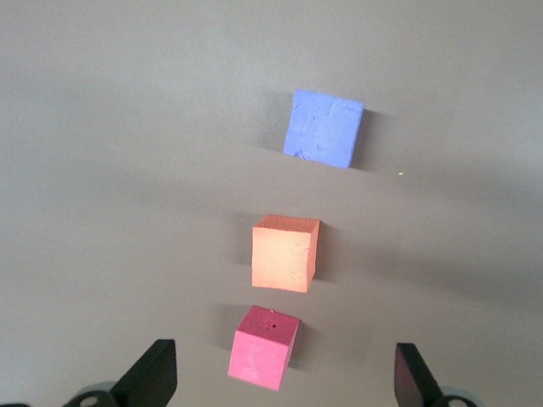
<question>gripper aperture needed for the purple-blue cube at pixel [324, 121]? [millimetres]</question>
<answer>61 mm</answer>
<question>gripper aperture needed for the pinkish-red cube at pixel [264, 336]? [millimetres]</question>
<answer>62 mm</answer>
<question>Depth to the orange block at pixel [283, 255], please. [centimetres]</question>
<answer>36 cm</answer>
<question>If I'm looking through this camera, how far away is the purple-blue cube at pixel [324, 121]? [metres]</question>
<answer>0.33 m</answer>
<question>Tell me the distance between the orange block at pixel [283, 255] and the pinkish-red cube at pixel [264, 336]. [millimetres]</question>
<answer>99 mm</answer>
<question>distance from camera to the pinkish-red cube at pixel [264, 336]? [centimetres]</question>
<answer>40 cm</answer>
